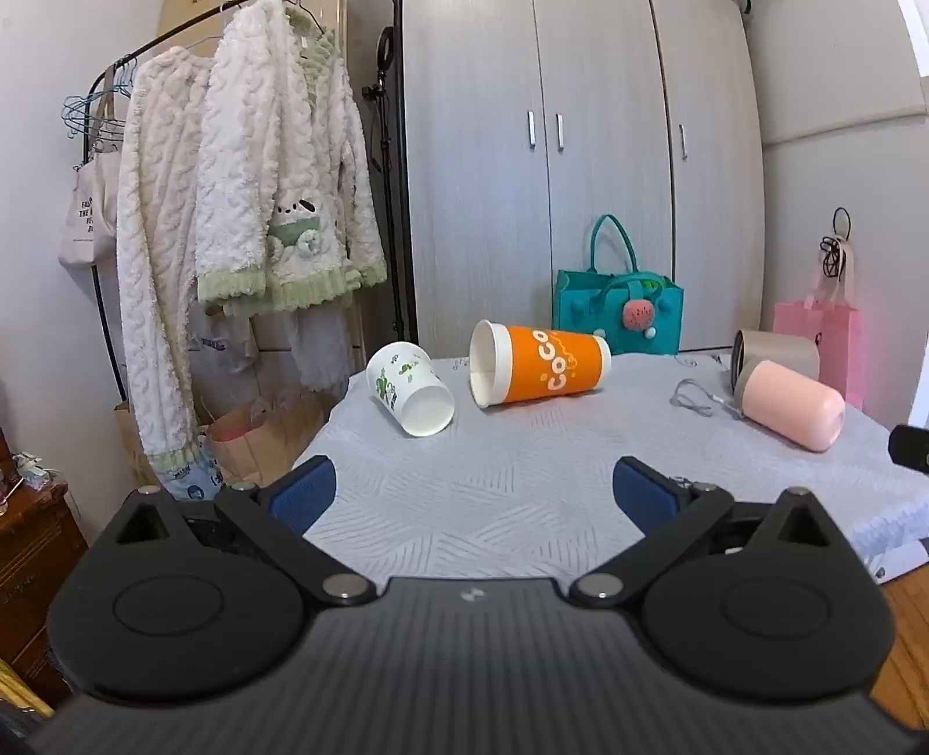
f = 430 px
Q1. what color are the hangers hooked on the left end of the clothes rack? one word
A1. Blue

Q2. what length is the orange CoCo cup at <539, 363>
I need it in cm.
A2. 15.5 cm.

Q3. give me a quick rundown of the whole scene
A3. A black gripper with two open jaws faces a pale, quilted surface with two paper cups, a teal bag and a pink cylinder lying on it. Behind it is a tall light-grey wardrobe, with fluffy cream clothes hanging on a rack to the left. A pink bag hangs against the wall on the right.

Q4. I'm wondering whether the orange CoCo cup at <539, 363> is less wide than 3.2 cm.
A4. No.

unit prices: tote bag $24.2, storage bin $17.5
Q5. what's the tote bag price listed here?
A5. The tote bag is listed at $24.2.

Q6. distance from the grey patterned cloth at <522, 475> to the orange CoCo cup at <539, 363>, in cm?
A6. 12.9 cm.

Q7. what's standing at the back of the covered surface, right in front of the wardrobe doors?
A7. It's a teal handbag with a round pink charm on the front.

